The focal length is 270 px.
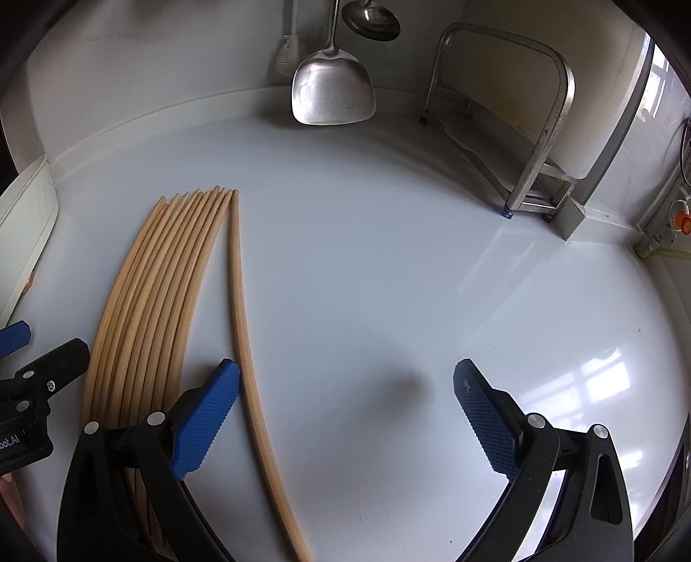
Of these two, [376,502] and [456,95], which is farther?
[456,95]

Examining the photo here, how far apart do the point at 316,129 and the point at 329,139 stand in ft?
0.11

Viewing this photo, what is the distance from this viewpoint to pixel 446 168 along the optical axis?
0.789 ft

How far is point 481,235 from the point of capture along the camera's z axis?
0.18 metres

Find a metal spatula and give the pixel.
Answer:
[333, 87]

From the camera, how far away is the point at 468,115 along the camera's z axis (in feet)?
0.98

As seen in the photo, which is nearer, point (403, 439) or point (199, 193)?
point (403, 439)

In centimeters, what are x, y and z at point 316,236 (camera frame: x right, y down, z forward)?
(-1.9, -3.6, 16.6)

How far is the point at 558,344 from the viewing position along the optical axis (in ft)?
0.45

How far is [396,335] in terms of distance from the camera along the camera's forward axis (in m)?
0.13

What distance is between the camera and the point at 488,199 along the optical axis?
21.8 centimetres

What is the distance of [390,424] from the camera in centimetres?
10.8

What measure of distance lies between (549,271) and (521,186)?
0.249 ft

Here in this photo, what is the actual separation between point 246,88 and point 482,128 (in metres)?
0.33

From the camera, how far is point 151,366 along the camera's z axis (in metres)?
0.10

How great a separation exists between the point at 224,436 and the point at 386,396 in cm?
7.7

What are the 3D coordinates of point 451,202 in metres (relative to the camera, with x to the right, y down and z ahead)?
(0.090, -0.077, 0.204)
